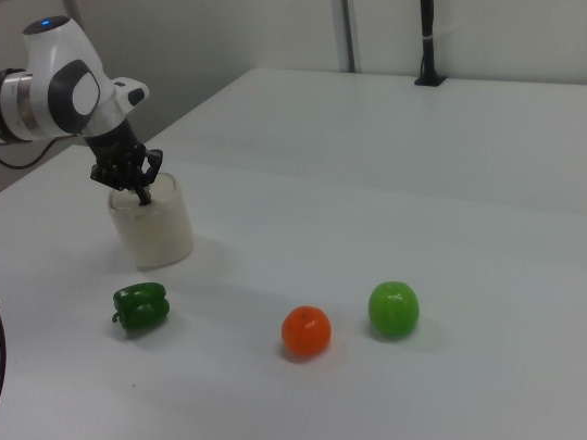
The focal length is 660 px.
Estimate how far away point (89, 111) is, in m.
0.944
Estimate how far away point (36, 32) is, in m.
0.929
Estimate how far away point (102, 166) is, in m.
1.124
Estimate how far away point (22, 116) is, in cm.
90.4
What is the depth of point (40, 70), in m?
0.909
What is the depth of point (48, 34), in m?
0.924
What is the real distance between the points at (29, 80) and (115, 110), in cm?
15.4
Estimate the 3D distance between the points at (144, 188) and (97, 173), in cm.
8.3
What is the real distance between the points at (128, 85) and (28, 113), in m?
0.205
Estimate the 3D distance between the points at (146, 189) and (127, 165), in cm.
7.1
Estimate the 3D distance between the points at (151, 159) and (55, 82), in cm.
25.8
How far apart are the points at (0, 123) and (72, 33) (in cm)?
16.3
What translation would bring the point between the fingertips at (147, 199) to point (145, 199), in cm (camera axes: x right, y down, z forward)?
0.0, 0.0, -1.2
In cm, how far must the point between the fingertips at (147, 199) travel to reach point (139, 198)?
2.0
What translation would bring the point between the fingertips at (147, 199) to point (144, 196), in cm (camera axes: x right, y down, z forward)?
0.0, -0.5, -2.1
